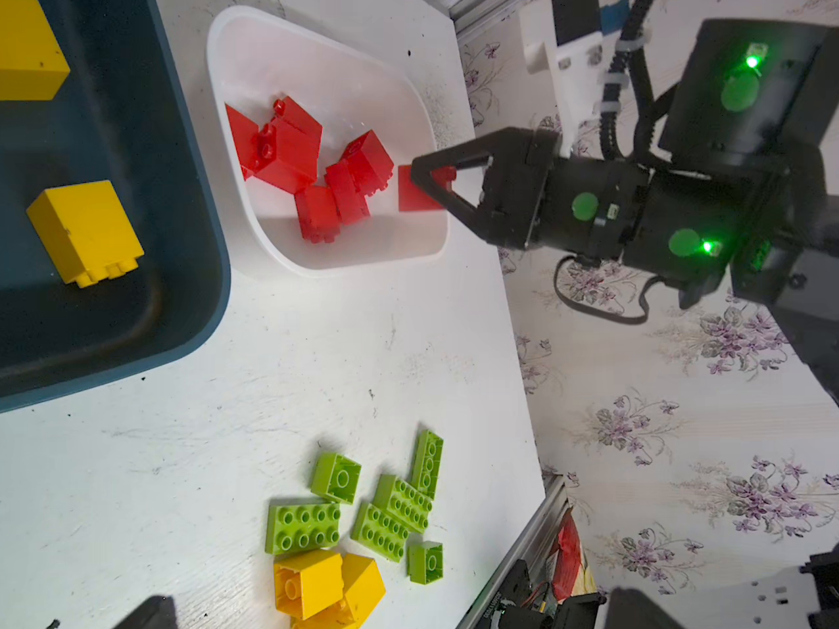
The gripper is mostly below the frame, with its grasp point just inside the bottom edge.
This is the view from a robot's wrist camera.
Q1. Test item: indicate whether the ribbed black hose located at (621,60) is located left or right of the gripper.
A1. right

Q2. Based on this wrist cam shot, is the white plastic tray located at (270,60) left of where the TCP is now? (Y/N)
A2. Y

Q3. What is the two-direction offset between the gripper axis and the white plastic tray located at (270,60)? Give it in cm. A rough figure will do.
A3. 9 cm to the left, 13 cm up

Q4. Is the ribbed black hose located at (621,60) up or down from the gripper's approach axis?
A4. up

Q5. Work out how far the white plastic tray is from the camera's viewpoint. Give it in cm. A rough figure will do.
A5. ~33 cm

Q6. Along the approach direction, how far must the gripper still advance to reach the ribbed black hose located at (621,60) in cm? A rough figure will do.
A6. ~22 cm

